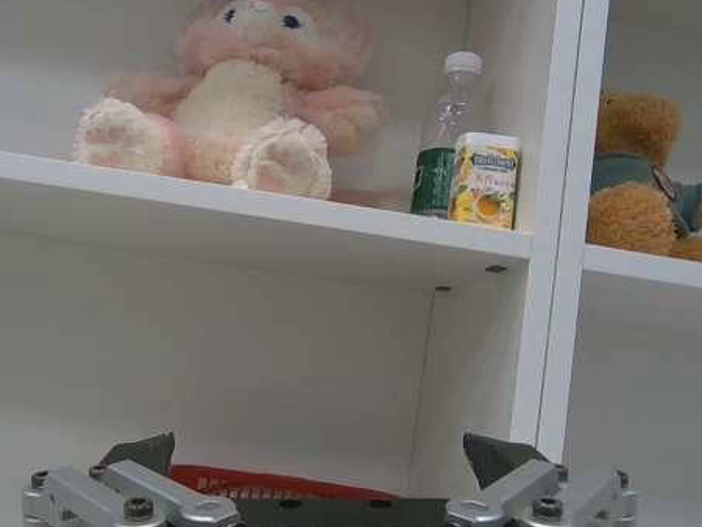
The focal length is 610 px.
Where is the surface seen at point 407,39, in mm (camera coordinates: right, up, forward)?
(62, 249, 709)

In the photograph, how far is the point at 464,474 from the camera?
0.49 meters

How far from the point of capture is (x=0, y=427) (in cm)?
58.0

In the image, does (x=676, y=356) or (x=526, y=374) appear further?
(x=676, y=356)

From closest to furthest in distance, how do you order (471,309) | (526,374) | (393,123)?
(526,374), (471,309), (393,123)

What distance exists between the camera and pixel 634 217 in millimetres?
465

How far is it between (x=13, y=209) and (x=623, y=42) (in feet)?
2.22

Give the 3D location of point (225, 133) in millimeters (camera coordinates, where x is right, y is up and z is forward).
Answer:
(-106, 109, 513)

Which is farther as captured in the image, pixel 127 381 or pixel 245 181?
pixel 127 381

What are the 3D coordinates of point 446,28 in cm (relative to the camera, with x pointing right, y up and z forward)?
(10.6, 26.3, 71.8)

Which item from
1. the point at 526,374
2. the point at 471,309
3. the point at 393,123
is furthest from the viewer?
the point at 393,123

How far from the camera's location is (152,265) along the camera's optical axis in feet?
2.05

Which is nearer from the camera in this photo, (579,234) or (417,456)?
(579,234)

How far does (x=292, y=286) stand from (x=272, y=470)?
7.59 inches

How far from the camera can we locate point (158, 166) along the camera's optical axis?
45.6cm

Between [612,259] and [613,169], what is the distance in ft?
0.58

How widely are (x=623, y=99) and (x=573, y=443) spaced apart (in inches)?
13.99

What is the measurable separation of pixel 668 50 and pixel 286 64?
465 mm

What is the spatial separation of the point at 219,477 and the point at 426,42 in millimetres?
524

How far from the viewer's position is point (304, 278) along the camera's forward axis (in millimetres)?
647

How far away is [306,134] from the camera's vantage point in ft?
1.46

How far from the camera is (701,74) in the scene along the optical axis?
0.76 m

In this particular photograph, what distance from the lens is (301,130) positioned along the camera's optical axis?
447 mm
